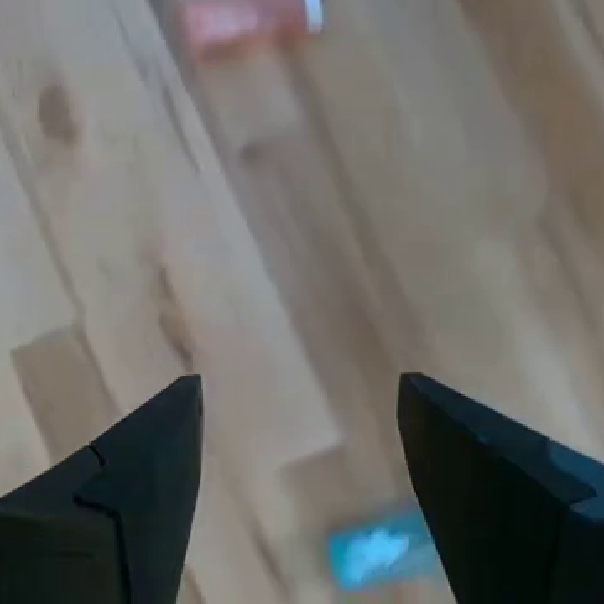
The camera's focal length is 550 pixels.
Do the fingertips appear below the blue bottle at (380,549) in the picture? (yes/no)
no
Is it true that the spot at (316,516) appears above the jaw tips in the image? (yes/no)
no
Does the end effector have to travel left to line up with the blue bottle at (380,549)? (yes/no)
no
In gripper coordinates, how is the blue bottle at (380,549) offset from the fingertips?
right: 4.2 centimetres, down: 12.5 centimetres and forward: 8.4 centimetres
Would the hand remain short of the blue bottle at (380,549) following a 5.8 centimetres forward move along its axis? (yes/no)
yes
